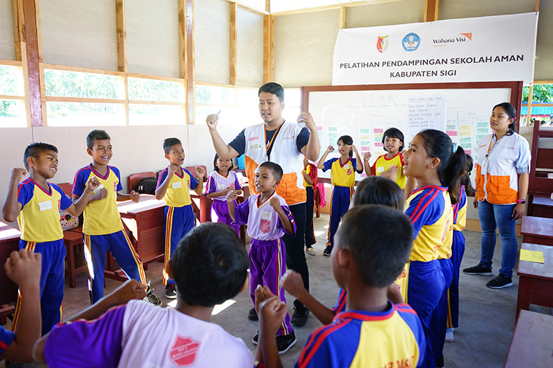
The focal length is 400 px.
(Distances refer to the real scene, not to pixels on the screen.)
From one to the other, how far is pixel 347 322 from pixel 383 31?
23.4ft

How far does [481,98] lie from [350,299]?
199 inches

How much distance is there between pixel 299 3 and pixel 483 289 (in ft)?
21.3

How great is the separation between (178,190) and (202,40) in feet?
14.4

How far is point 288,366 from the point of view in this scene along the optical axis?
2482mm

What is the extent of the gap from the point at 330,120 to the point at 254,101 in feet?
9.78

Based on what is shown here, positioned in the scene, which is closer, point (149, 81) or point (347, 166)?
point (347, 166)

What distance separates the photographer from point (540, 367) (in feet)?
4.35

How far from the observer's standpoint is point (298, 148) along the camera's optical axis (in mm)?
2803

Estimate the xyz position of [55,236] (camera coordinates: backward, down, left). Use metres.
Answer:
(-2.56, 0.34, 1.42)

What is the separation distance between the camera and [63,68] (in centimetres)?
497

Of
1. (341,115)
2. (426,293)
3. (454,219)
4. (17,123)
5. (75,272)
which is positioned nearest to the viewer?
(426,293)

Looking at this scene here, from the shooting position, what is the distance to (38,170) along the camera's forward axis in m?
2.58

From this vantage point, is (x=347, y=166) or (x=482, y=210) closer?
(x=482, y=210)

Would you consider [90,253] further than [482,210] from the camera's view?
No

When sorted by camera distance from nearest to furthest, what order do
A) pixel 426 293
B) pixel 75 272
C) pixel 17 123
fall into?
pixel 426 293 < pixel 75 272 < pixel 17 123

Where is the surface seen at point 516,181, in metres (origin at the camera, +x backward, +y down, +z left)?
(-3.75, -0.02, -2.25)

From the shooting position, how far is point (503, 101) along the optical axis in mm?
5074

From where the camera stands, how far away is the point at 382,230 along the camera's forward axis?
3.32ft

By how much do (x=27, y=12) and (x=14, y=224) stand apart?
7.80 feet

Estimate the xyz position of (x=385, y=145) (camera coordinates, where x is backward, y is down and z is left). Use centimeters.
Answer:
(-423, -41, -115)

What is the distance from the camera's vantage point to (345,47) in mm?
7512

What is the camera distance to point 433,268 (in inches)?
74.2
